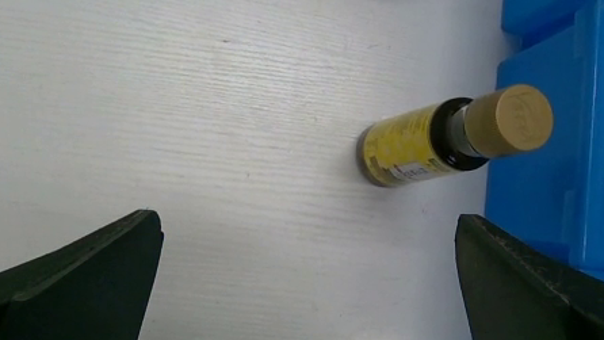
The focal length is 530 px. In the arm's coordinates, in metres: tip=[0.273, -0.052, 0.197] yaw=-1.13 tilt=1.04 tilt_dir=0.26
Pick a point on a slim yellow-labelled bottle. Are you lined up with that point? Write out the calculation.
Slim yellow-labelled bottle: at (453, 136)
Where the gripper would land if lowered straight down: (226, 230)
Error right in the picture: about 0.088 m
Error up in the picture: about 0.042 m
Picture right, in the arm's axes = (cos(yaw), sin(yaw)) = (cos(-1.13), sin(-1.13)) = (0.427, -0.904)
Picture up, in the arm's axes = (-sin(yaw), cos(yaw)) = (0.904, 0.427)
Move = error right * picture right + error up * picture up = 0.088 * (0.427, -0.904) + 0.042 * (0.904, 0.427) = (0.076, -0.062) m
New position = tip + move = (0.273, -0.052) + (0.076, -0.062) = (0.349, -0.114) m
Distance to move = sqrt(0.076^2 + (-0.062)^2) = 0.098 m
Lined up (within 0.02 m)? 0.098 >= 0.02, so no
